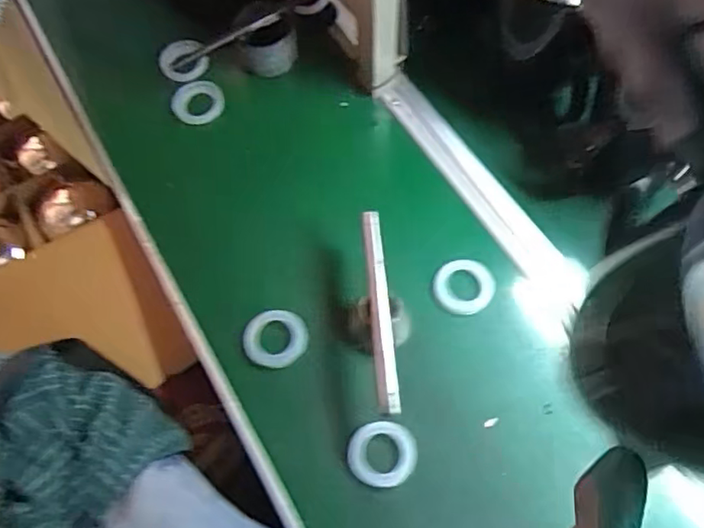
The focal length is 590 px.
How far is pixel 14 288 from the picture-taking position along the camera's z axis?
727 millimetres

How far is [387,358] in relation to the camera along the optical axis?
1.754ft

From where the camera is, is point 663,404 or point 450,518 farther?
point 450,518

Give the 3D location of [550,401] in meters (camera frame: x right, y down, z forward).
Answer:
(0.192, 0.133, 0.574)

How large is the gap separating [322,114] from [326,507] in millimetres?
450

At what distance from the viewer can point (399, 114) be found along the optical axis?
72.7cm

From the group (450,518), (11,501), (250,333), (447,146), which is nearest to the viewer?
(11,501)

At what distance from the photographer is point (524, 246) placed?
0.65m

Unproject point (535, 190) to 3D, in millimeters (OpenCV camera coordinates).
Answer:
(210, -84, 679)

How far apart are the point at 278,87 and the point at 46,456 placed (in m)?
0.49

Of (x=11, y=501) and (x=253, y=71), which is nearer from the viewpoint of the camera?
(x=11, y=501)

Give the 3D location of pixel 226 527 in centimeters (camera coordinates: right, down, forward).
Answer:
(-10.0, 21.1, 47.4)

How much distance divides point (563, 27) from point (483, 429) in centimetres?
42.4

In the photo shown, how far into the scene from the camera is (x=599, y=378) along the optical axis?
0.33 m

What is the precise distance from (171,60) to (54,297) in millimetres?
331

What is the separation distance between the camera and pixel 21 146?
81.9cm

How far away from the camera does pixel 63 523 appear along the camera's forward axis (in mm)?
443

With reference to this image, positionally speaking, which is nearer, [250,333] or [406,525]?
[406,525]

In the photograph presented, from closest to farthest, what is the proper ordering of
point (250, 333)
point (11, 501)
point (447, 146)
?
point (11, 501) → point (250, 333) → point (447, 146)

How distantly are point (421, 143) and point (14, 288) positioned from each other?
528mm

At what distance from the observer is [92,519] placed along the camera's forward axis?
0.46 metres

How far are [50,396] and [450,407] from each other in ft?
1.19

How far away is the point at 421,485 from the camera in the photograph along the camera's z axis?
54.7 centimetres
